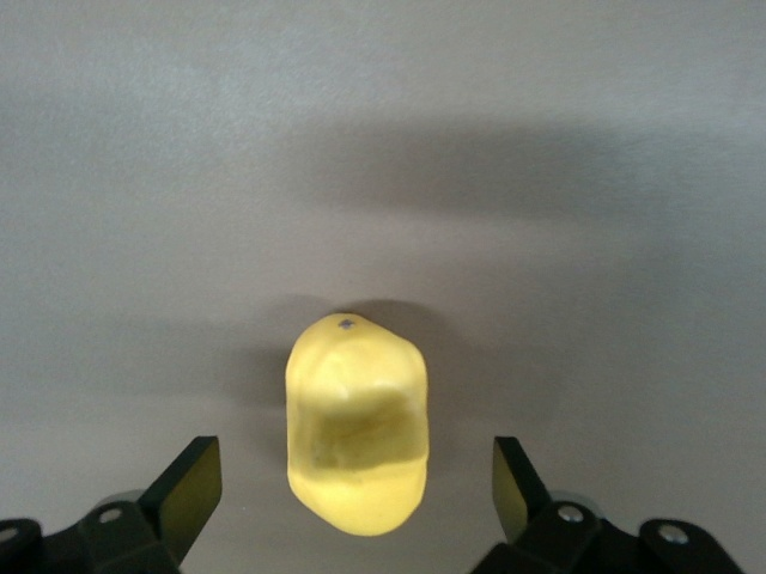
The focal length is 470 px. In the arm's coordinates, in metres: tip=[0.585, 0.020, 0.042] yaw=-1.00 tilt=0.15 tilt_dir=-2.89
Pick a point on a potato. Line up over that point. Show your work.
Potato: pixel (358, 422)
Going straight down, the gripper lands at: (357, 467)
Offset right in the picture: about 0.001 m
Offset up in the picture: about 0.021 m
Picture right, in the arm's axes = (cos(yaw), sin(yaw)) = (cos(-1.00), sin(-1.00)) = (0.540, -0.841)
Picture up, in the arm's axes = (-sin(yaw), cos(yaw)) = (0.841, 0.540)
Move = offset right * picture right + offset up * picture up = 0.001 * (0.540, -0.841) + 0.021 * (0.841, 0.540) = (0.018, 0.010) m
Goal = tip + move = (0.585, 0.020) + (0.018, 0.010) = (0.603, 0.030) m
Distance to move = sqrt(0.018^2 + 0.010^2) = 0.021 m
Lined up to begin with (within 0.02 m)? 0.021 >= 0.02, so no
